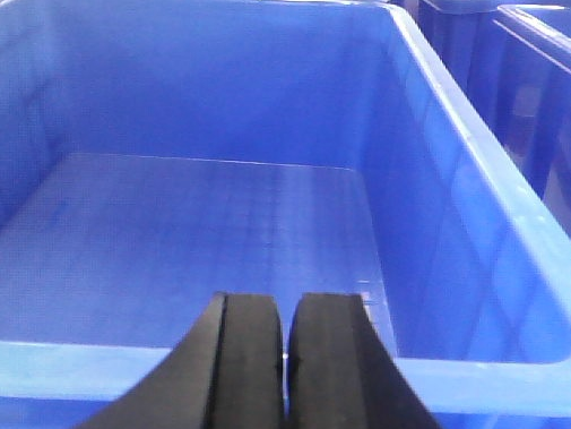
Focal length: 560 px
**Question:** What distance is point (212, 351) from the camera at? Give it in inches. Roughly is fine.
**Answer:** Roughly 4 in.

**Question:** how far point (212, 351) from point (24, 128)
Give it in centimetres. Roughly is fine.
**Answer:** roughly 41 cm

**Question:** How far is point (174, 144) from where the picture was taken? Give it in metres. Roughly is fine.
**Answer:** It's about 0.53 m away.

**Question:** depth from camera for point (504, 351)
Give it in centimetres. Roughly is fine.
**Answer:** Estimated at 20 cm.

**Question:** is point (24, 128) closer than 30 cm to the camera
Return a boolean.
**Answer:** false

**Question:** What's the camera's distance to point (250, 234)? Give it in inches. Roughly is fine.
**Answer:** Close to 18 in.

